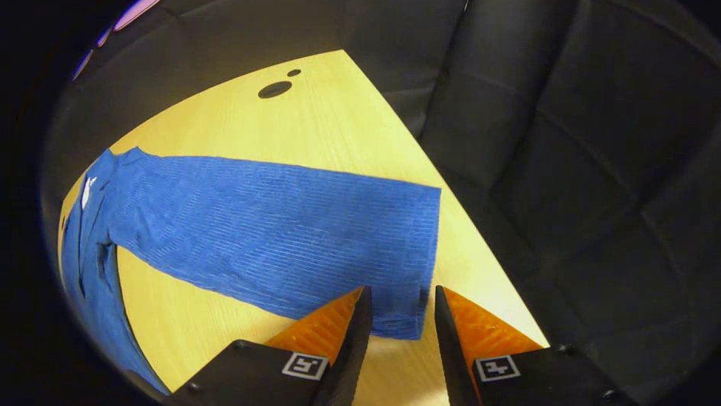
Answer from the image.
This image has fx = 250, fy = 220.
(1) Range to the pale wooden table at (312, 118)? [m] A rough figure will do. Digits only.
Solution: 0.28
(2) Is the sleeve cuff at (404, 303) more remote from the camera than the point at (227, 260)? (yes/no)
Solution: no
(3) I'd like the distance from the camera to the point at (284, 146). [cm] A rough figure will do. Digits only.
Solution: 25
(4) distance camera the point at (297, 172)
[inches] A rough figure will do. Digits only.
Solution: 9
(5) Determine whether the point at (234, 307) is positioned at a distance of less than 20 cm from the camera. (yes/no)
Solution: yes
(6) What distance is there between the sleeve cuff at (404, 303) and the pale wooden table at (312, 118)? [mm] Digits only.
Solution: 245
